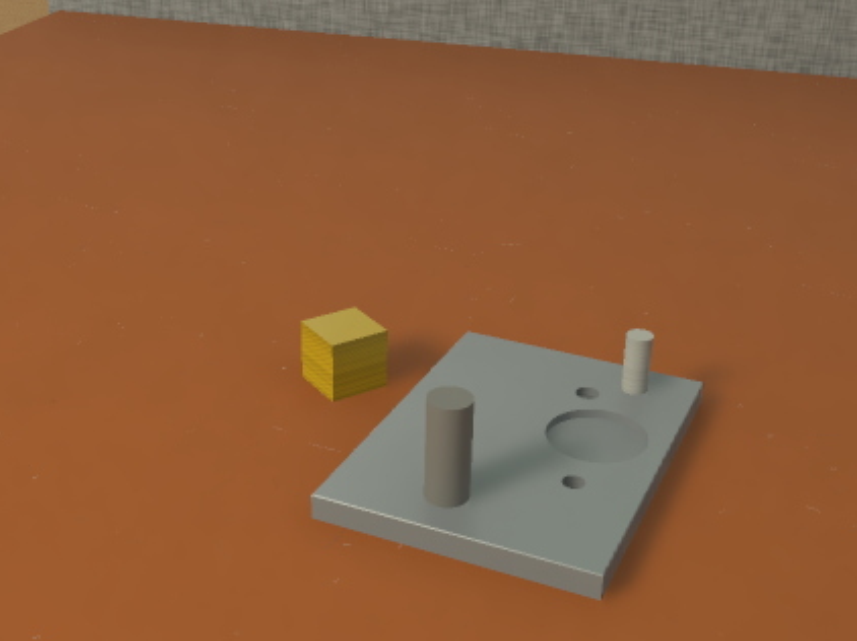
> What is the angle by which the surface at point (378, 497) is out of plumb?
about 90 degrees
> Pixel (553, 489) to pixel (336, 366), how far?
about 4.9 inches
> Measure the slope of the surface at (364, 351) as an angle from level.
about 90 degrees
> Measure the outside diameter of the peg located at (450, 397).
about 0.7 inches
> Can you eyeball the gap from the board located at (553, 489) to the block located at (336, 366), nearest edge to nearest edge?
about 0.8 inches
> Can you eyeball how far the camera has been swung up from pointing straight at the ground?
about 64 degrees
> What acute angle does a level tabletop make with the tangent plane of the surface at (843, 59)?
about 90 degrees
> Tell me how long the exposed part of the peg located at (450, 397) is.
about 1.7 inches
